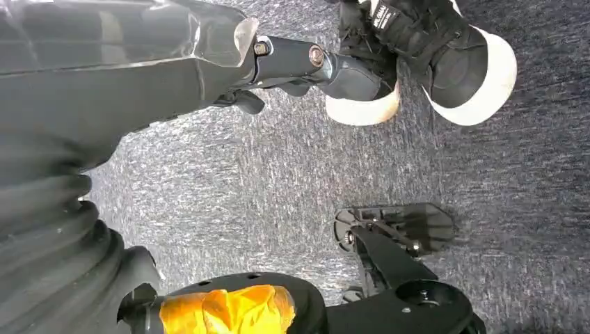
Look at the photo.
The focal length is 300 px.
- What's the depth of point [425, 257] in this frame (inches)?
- Approx. 21.9 in
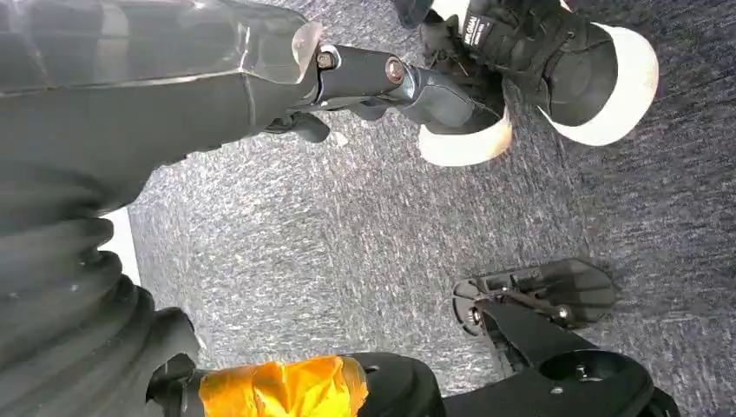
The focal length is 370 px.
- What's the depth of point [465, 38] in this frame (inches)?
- Approx. 15.8 in
